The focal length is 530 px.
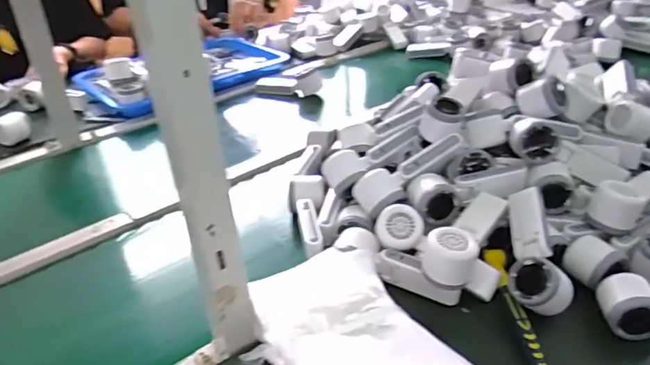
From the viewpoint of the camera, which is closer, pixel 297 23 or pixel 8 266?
pixel 8 266

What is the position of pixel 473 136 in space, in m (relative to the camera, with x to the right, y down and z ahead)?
(0.219, -0.068, 0.778)

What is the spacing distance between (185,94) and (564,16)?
4.248ft

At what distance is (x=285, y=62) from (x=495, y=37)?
0.55 meters

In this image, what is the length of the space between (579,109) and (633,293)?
316mm

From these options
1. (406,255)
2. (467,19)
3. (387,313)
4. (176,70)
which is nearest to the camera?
(176,70)

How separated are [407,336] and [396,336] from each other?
0.045 ft

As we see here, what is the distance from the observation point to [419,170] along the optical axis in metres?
0.72

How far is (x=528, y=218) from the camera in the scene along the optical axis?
0.67 m

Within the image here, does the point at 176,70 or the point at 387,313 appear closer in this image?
the point at 176,70

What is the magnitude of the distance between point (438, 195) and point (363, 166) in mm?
130

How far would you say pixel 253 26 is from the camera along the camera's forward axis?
5.215 feet

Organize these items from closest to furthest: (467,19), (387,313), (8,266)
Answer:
(387,313) < (8,266) < (467,19)

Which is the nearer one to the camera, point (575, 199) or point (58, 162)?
point (575, 199)

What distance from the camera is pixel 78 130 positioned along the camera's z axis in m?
1.09

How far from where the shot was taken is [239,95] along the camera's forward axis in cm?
127.3

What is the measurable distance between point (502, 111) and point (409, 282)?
31.6 cm

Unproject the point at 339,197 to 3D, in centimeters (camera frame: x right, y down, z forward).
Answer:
(2.2, 2.2, 78.7)

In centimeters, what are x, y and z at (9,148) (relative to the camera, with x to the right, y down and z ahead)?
(-64.9, -6.9, 108.8)

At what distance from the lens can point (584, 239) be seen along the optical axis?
2.148 ft

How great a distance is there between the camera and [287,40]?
1.48m

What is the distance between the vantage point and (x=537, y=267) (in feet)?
1.99

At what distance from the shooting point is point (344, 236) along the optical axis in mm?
693
